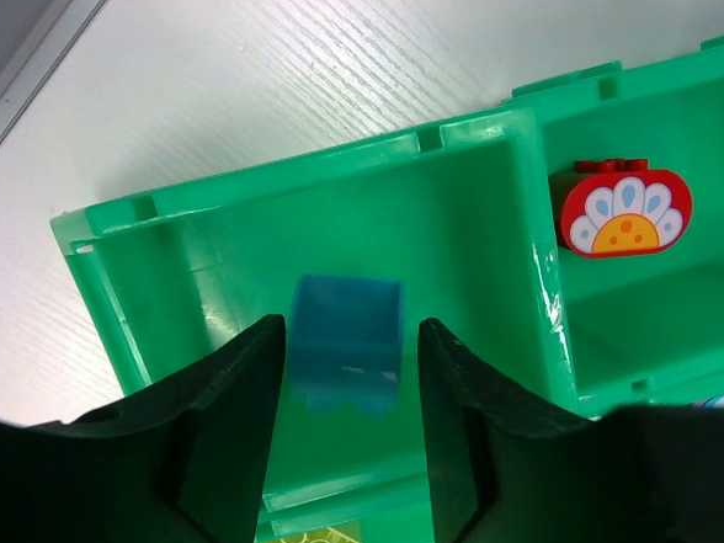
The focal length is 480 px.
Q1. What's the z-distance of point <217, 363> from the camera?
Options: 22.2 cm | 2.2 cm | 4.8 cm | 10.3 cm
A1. 10.3 cm

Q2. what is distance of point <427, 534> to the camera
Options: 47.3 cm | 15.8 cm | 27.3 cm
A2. 27.3 cm

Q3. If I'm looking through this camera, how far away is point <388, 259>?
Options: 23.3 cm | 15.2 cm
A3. 23.3 cm

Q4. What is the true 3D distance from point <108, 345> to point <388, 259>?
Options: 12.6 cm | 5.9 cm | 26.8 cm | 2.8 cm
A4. 12.6 cm

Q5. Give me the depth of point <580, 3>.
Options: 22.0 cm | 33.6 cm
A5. 22.0 cm

